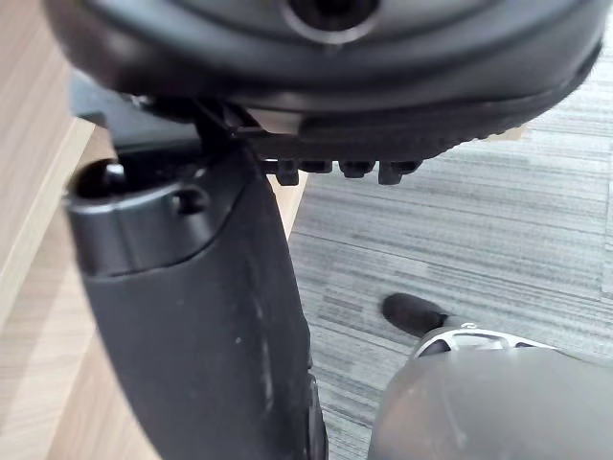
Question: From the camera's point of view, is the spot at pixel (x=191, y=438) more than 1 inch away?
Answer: yes

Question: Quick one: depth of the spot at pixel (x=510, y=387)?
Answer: around 0.132 metres

